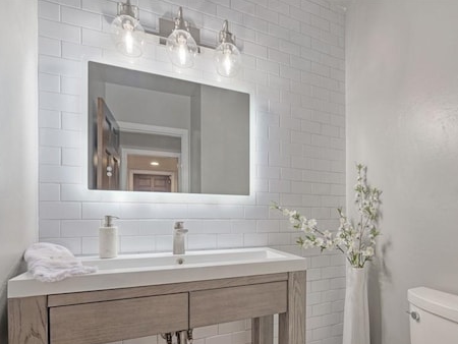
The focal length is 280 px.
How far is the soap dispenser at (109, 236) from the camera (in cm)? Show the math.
Edge pixels: (108, 214), (108, 258)
Actual size ≈ 19.2 cm
Apparent size = 258 − 214 = 44 px
Distance from the camera = focal length × actual size ÷ apparent size = 280 × 19.2 ÷ 44 = 122.2 cm
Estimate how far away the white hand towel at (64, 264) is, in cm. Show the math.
Edge pixels: (26, 268), (96, 268)
Actual size ≈ 23.5 cm
Apparent size = 96 − 26 = 70 px
Distance from the camera = focal length × actual size ÷ apparent size = 280 × 23.5 ÷ 70 = 94.0 cm
